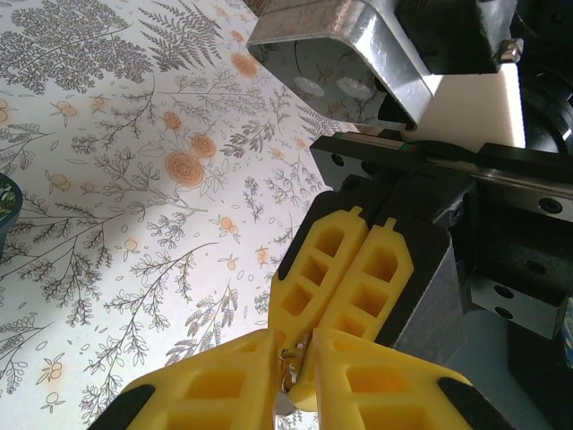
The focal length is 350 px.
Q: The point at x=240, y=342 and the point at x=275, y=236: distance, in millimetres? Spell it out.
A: two hundred ninety-one millimetres
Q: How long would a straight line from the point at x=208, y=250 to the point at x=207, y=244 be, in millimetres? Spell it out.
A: six millimetres
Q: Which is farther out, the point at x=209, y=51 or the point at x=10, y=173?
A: the point at x=209, y=51
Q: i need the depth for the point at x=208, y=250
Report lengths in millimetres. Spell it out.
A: three hundred twelve millimetres
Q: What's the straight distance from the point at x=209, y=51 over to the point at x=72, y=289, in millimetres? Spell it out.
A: three hundred thirty-six millimetres
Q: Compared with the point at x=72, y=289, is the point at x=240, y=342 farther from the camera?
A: no
